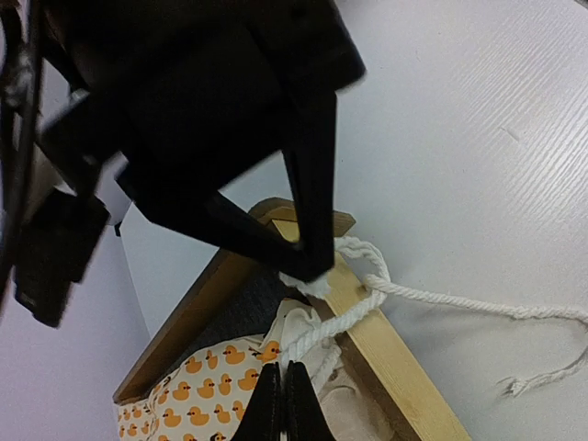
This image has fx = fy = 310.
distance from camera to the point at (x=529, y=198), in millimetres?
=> 174 mm.
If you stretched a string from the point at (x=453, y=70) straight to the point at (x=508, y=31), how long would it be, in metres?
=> 0.065 m.
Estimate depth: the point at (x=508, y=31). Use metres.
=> 0.182 m.
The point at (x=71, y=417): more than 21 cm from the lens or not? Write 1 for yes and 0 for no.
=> 1
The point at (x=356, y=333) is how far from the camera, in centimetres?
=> 15.2 cm.
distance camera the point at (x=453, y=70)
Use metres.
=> 0.216 m.
